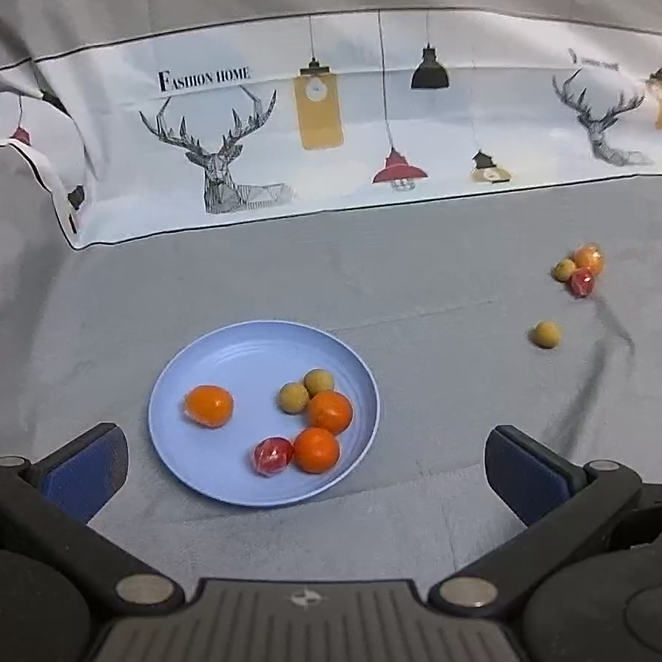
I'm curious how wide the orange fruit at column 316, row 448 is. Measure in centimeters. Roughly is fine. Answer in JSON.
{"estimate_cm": 4}
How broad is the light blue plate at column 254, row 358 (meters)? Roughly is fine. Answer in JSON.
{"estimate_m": 0.20}
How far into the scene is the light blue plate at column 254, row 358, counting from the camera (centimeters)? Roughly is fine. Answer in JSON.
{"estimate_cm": 52}
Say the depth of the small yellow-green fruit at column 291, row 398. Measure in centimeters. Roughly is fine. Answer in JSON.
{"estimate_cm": 48}
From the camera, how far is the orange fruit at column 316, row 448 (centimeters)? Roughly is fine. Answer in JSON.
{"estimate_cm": 43}
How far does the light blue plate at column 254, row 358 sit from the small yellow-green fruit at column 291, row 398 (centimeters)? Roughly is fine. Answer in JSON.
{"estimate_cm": 7}
